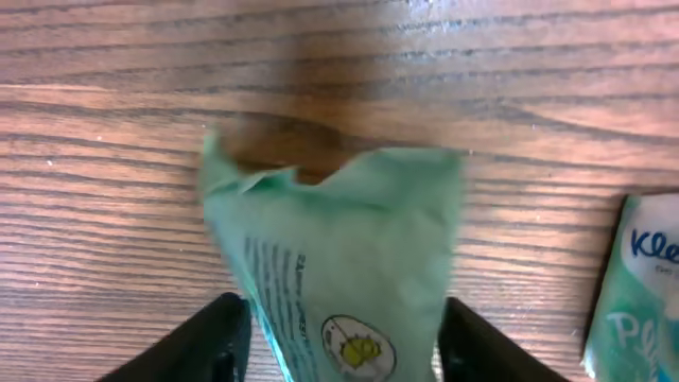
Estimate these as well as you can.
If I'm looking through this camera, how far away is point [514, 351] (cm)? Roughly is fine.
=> 6
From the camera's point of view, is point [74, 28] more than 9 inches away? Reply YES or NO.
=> NO
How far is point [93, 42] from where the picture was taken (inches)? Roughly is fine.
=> 4
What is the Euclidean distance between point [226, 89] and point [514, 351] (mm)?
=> 96
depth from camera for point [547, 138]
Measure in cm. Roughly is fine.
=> 10
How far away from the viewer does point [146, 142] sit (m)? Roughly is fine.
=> 0.11
